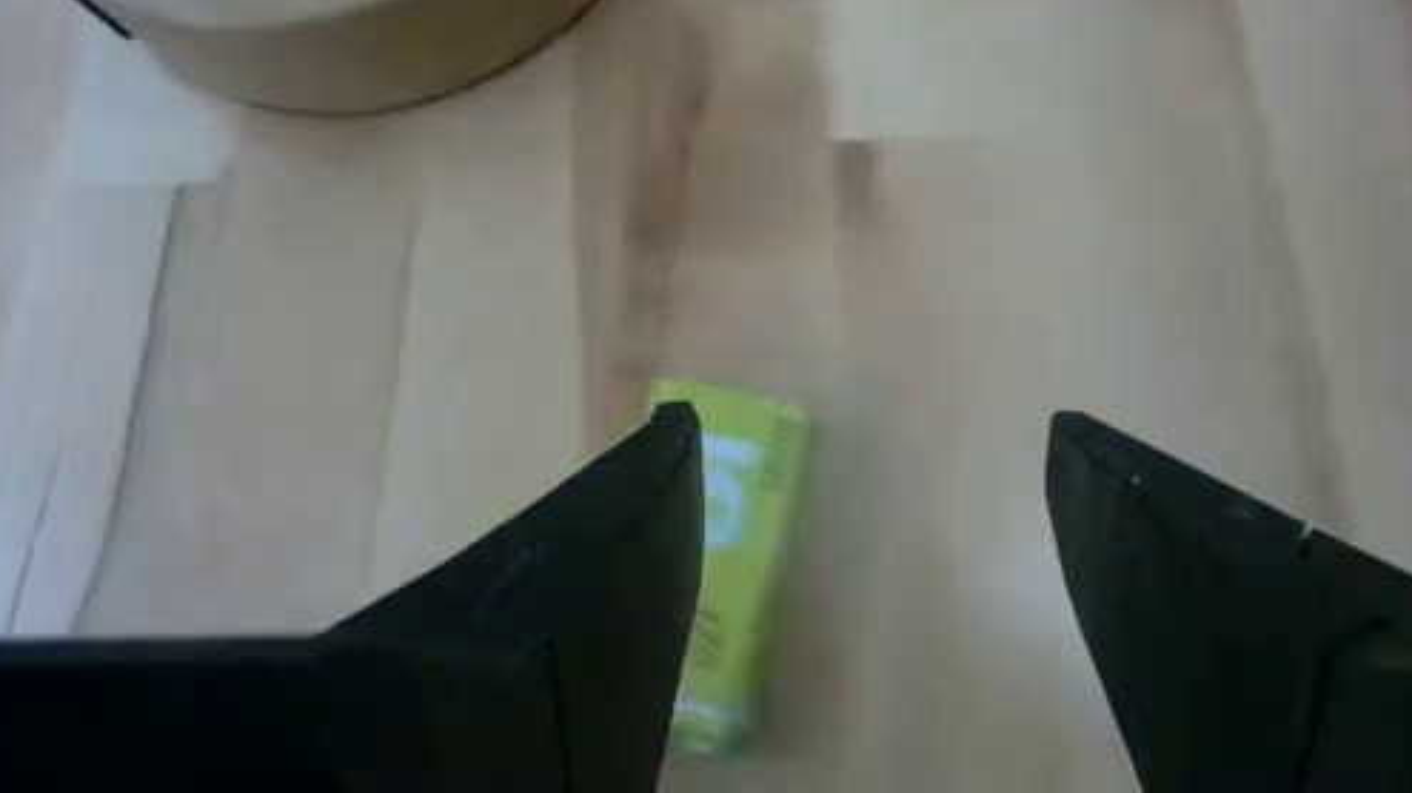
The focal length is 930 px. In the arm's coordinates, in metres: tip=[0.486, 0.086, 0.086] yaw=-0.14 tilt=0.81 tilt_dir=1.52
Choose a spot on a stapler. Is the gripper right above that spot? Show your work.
Stapler: at (731, 571)
Where the gripper would land: (889, 567)
Offset right in the picture: about -0.029 m
Offset up in the picture: about -0.004 m
Picture right, in the arm's axes = (cos(yaw), sin(yaw)) = (cos(-0.14), sin(-0.14)) = (0.990, -0.140)
Picture up, in the arm's axes = (-sin(yaw), cos(yaw)) = (0.140, 0.990)
Move = offset right * picture right + offset up * picture up = -0.029 * (0.990, -0.140) + (-0.004) * (0.140, 0.990) = (-0.029, 0.000) m
Goal = tip + move = (0.486, 0.086) + (-0.029, 0.000) = (0.457, 0.086) m
Length of the move = sqrt((-0.029)^2 + 0.000^2) = 0.029 m
Lined up (within 0.02 m)? 0.029 >= 0.02, so no
